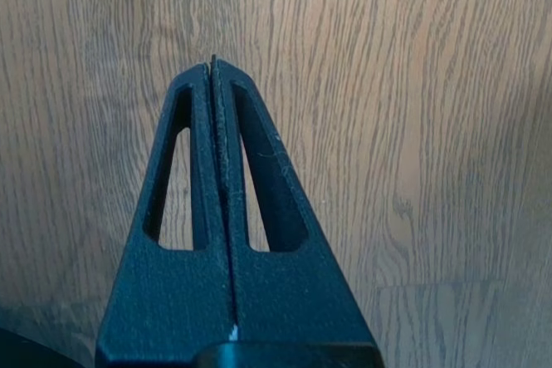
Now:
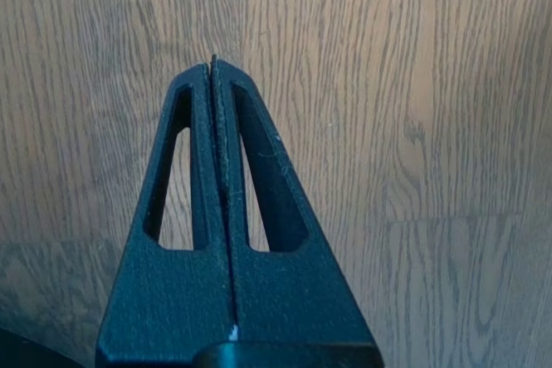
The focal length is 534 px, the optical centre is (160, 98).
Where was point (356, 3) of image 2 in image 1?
[348, 95]
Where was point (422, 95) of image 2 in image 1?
[410, 175]
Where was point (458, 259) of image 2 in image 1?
[444, 320]
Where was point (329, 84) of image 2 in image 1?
[322, 165]
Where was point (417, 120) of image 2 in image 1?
[404, 197]
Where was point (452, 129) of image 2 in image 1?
[438, 205]
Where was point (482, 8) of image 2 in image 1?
[465, 99]
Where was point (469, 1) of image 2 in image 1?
[453, 92]
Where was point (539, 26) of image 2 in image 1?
[518, 114]
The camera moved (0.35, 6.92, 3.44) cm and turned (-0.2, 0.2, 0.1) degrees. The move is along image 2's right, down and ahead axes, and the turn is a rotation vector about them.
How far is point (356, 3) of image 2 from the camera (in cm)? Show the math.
Same point in image 1: (348, 95)
Lens distortion: small
Without the rotation = (348, 95) rotated by (0.2, -0.2, -0.1) degrees = (346, 93)
Shift in y = 93 - 3 = 90 px
Pixels from centre = 93 - 98 = -5 px
Depth = (focal length * move down - pixels from centre * move ahead) / shift = (534 * 6.92 - (-5) * 3.44) / 90 = (3695.28 - (-17.2)) / 90 = 3712.48 / 90 = 41.2 cm
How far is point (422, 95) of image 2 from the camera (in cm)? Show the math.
Same point in image 1: (410, 175)
Lens distortion: small
Without the rotation = (410, 175) rotated by (0.2, -0.2, -0.1) degrees = (408, 173)
Shift in y = 173 - 95 = 78 px
Pixels from centre = 173 - 98 = 75 px
Depth = (focal length * move down - pixels from centre * move ahead) / shift = (534 * 6.92 - 75 * 3.44) / 78 = (3695.28 - 258) / 78 = 3437.28 / 78 = 44.1 cm
